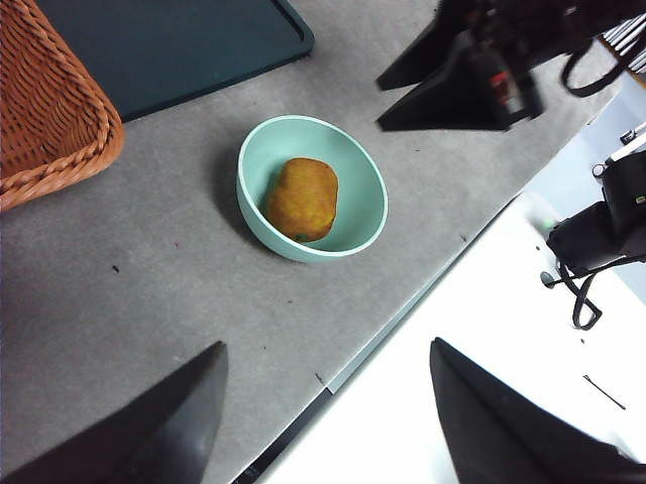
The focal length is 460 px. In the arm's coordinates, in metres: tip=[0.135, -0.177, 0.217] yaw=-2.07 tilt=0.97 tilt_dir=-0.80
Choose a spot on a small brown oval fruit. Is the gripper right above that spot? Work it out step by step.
Small brown oval fruit: pixel (301, 204)
Going straight down, the gripper lands at: (203, 451)
Gap right in the picture ≈ 0.039 m
Gap up in the picture ≈ 0.161 m
Picture right, in the arm's axes = (cos(yaw), sin(yaw)) = (cos(-2.07), sin(-2.07)) = (-0.479, -0.878)
Picture up, in the arm's axes = (-sin(yaw), cos(yaw)) = (0.878, -0.479)
Move = gap right · picture right + gap up · picture up = 0.039 · (-0.479, -0.878) + 0.161 · (0.878, -0.479) = (0.123, -0.111) m
Target = tip + move = (0.135, -0.177) + (0.123, -0.111) = (0.258, -0.288) m
Distance to move = √(0.123² + (-0.111)²) = 0.166 m
Lined up (within 0.02 m)? 0.166 ≥ 0.02, so no
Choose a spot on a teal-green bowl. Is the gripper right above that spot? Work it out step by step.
Teal-green bowl: pixel (284, 138)
Going straight down, the gripper lands at: (203, 451)
Gap right in the picture ≈ 0.025 m
Gap up in the picture ≈ 0.231 m
Picture right, in the arm's axes = (cos(yaw), sin(yaw)) = (cos(-2.07), sin(-2.07)) = (-0.479, -0.878)
Picture up, in the arm's axes = (-sin(yaw), cos(yaw)) = (0.878, -0.479)
Move = gap right · picture right + gap up · picture up = 0.025 · (-0.479, -0.878) + 0.231 · (0.878, -0.479) = (0.191, -0.133) m
Target = tip + move = (0.135, -0.177) + (0.191, -0.133) = (0.326, -0.310) m
Distance to move = √(0.191² + (-0.133)²) = 0.233 m
Lined up (within 0.02 m)? 0.233 ≥ 0.02, so no
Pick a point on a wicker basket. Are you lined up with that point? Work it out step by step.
Wicker basket: pixel (62, 126)
Going straight down, the gripper lands at: (203, 451)
Gap right in the picture ≈ -0.123 m
Gap up in the picture ≈ 0.179 m
Picture right, in the arm's axes = (cos(yaw), sin(yaw)) = (cos(-2.07), sin(-2.07)) = (-0.479, -0.878)
Picture up, in the arm's axes = (-sin(yaw), cos(yaw)) = (0.878, -0.479)
Move = gap right · picture right + gap up · picture up = -0.123 · (-0.479, -0.878) + 0.179 · (0.878, -0.479) = (0.216, 0.022) m
Target = tip + move = (0.135, -0.177) + (0.216, 0.022) = (0.351, -0.155) m
Distance to move = √(0.216² + 0.022²) = 0.217 m
Lined up (within 0.02 m)? 0.217 ≥ 0.02, so no
